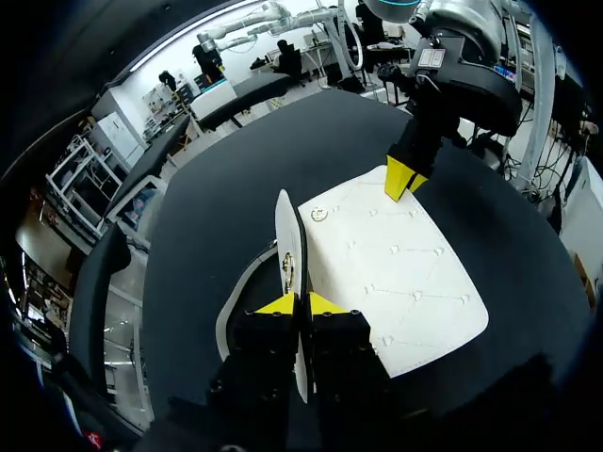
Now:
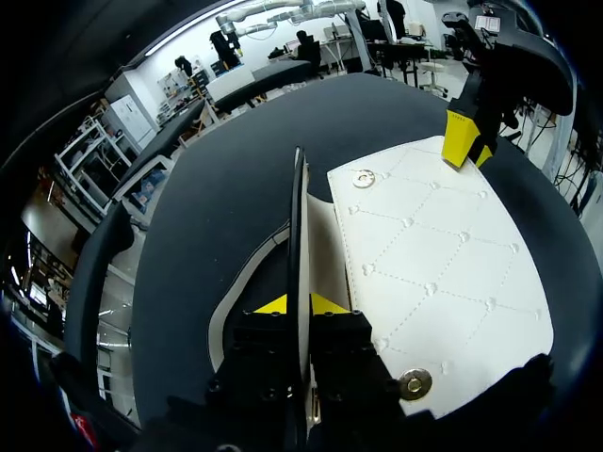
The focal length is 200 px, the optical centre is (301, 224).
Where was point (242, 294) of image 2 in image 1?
[237, 303]
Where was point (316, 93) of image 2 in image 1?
[293, 115]
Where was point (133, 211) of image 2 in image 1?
[127, 230]
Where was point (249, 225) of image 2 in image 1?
[238, 247]
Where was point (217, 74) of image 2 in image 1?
[200, 88]
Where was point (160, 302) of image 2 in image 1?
[168, 315]
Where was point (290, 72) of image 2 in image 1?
[271, 87]
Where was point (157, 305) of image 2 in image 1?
[166, 318]
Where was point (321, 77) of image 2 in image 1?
[303, 85]
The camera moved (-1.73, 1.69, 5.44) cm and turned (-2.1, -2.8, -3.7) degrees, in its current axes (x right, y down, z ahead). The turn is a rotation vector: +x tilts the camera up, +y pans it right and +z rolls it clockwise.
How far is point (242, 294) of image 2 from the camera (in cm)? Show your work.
Same point in image 1: (237, 303)
Lens distortion: too large to triangulate
Depth ≈ 18.8 cm
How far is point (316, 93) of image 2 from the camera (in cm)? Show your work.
Same point in image 1: (293, 115)
Lens distortion: too large to triangulate
Depth ≈ 47.8 cm
